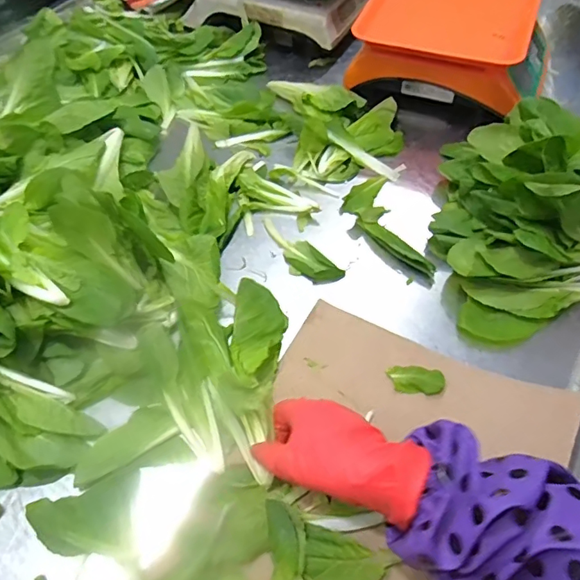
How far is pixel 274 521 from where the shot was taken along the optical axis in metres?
0.42

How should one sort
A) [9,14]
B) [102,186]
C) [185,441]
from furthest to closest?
[9,14], [102,186], [185,441]

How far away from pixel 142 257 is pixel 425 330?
33.9 centimetres

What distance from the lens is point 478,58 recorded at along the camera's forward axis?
64.1 centimetres

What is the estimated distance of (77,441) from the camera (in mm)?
493

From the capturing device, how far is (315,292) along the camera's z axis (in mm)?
582

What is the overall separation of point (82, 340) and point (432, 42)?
0.59 meters

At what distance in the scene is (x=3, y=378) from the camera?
497mm

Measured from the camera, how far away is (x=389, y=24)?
0.69m

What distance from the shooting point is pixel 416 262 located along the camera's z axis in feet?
1.94

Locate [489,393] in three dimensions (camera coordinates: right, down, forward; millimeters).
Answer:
(200, 104, 495)

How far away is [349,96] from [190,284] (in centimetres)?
38.0

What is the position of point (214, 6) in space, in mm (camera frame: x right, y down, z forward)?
(-127, -479, 830)

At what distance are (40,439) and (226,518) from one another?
0.653 feet

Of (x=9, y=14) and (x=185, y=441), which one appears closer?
(x=185, y=441)

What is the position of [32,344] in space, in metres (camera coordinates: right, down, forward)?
(-0.262, 0.056, 0.500)

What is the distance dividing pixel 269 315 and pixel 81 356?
206 millimetres

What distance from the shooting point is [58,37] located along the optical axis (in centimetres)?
77.3

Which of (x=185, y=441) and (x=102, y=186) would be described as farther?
(x=102, y=186)

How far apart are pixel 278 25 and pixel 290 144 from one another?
0.23 m

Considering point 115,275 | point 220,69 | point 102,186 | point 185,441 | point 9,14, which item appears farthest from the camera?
point 9,14

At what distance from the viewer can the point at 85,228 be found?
20.50 inches

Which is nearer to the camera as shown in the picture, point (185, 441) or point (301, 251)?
point (185, 441)
